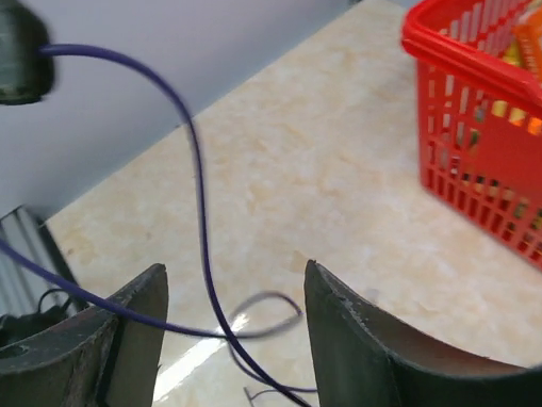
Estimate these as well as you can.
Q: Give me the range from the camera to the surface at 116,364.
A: ~8.1cm
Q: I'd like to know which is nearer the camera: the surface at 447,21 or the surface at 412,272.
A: the surface at 447,21
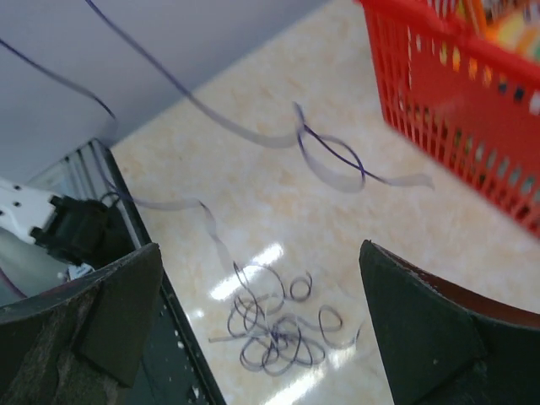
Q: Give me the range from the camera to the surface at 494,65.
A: ~26.5cm
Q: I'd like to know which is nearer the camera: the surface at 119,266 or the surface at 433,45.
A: the surface at 119,266
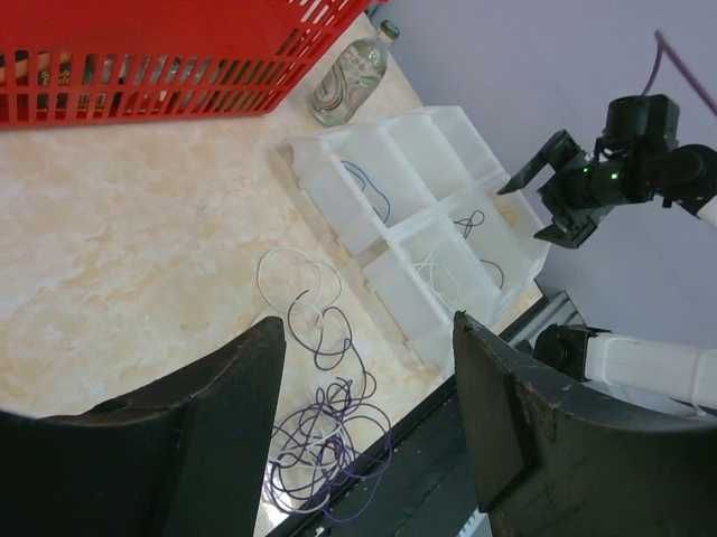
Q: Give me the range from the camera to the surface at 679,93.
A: ~65.4cm
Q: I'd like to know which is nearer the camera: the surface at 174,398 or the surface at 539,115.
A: the surface at 174,398
